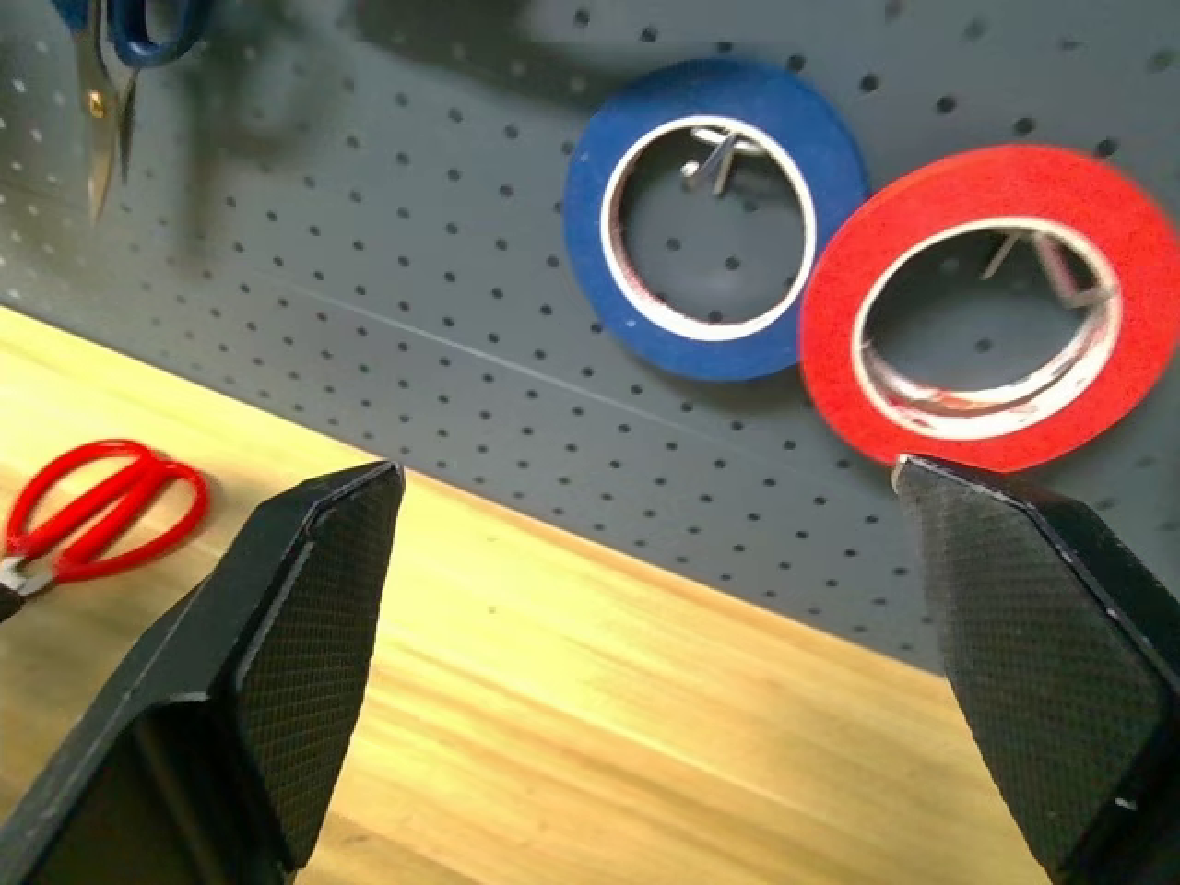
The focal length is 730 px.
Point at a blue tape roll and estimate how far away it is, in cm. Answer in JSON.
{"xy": [751, 100], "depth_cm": 23.3}
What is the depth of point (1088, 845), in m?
0.07
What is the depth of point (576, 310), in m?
0.32
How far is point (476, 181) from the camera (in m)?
0.30
